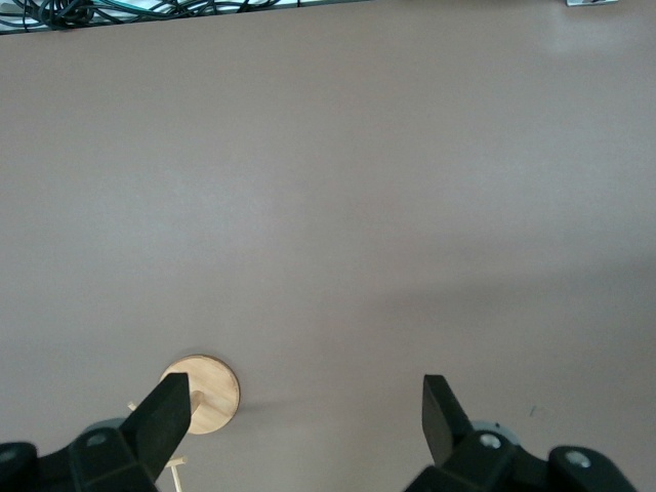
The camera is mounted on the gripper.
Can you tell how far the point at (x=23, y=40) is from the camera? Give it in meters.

0.614 m

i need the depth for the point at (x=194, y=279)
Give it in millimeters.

640 mm

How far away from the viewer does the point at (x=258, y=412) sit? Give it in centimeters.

65.6 cm

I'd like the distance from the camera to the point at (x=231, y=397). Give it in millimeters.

642 mm

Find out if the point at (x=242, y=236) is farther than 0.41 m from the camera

yep

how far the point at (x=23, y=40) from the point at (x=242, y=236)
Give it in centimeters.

45.4 cm

